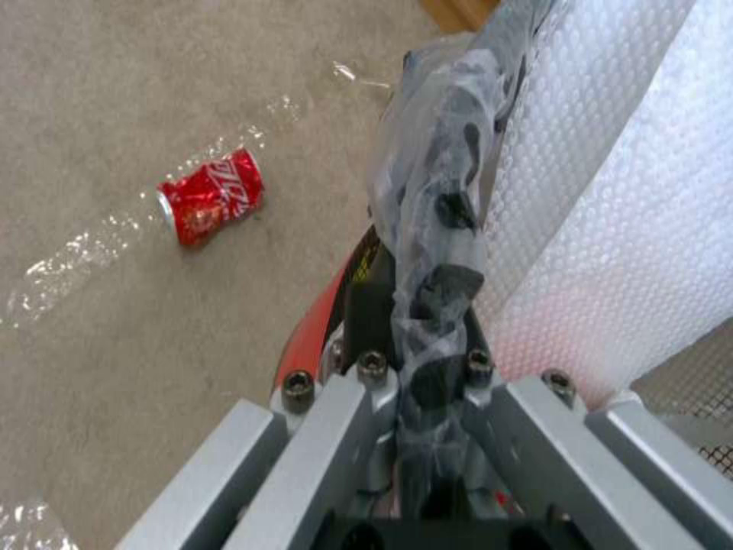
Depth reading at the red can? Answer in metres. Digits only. 0.470
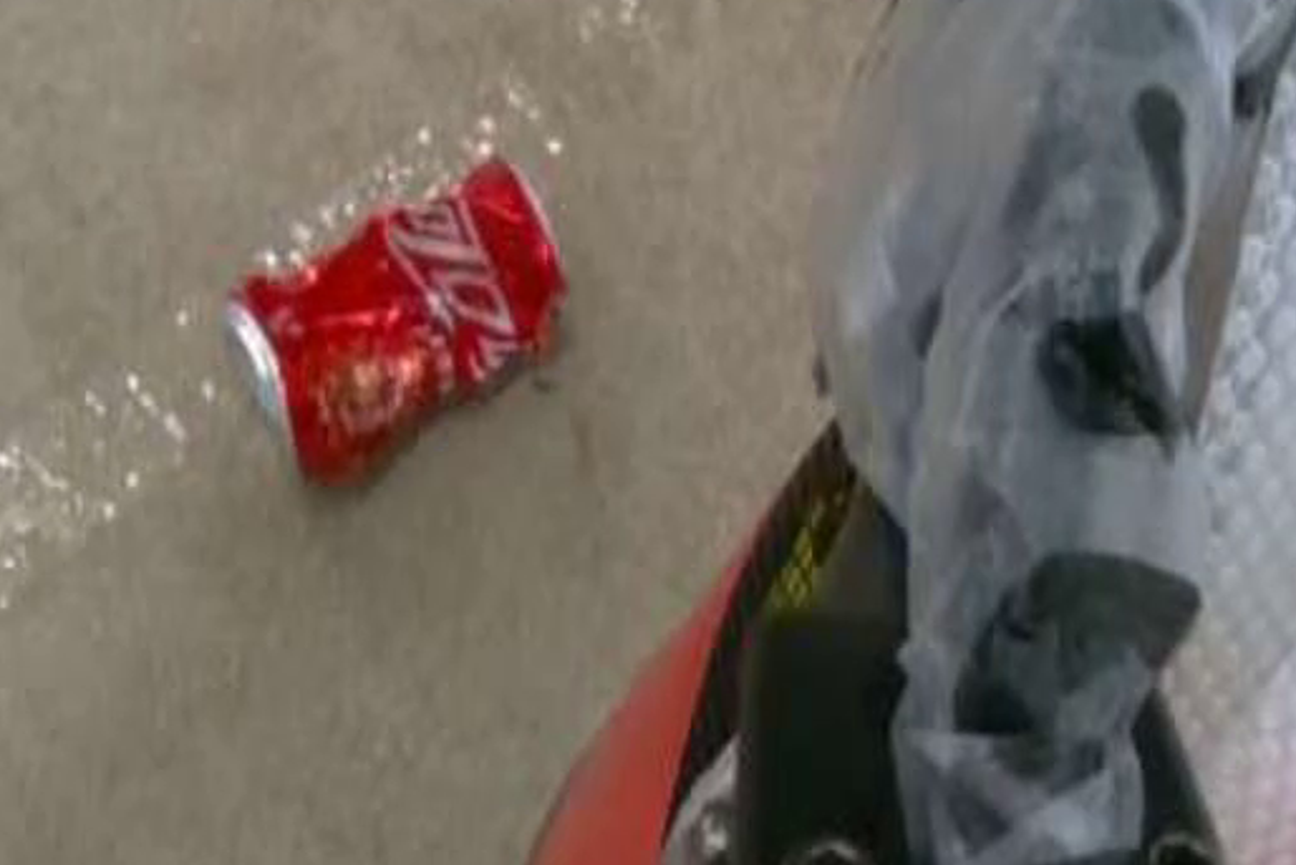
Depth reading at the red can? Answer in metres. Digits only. 0.481
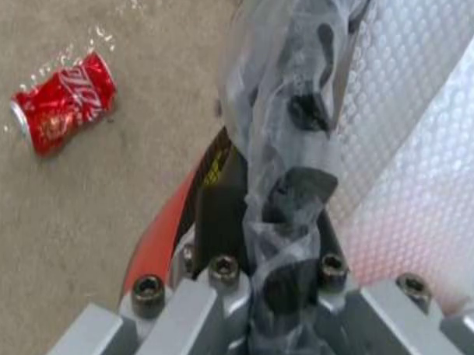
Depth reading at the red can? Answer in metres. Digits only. 0.487
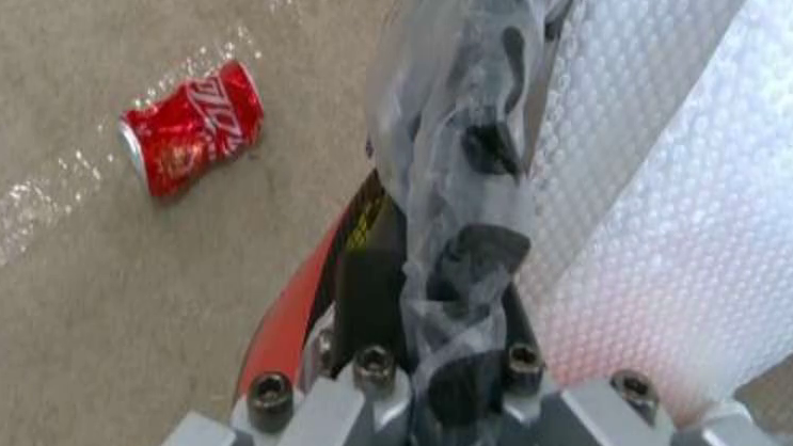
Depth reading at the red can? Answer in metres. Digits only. 0.480
